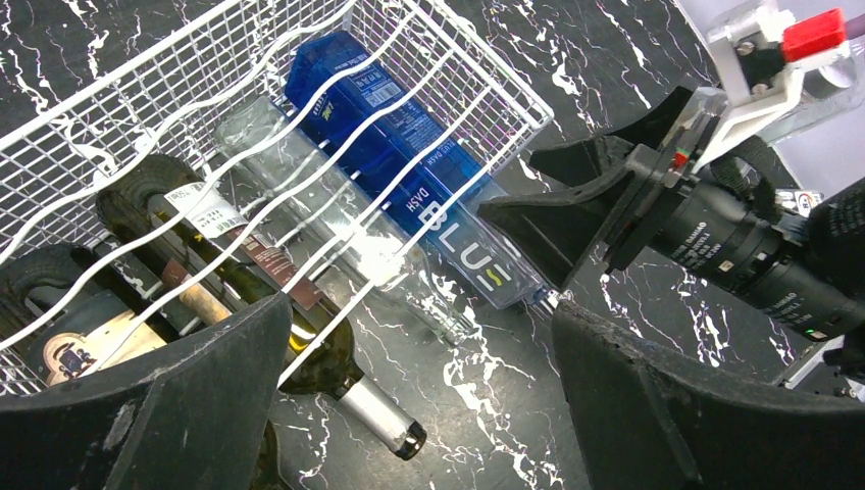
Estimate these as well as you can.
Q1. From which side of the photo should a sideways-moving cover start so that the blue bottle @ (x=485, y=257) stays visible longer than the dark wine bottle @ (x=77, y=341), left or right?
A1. left

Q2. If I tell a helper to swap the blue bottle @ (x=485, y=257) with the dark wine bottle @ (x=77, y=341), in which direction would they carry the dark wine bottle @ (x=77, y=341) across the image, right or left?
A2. right

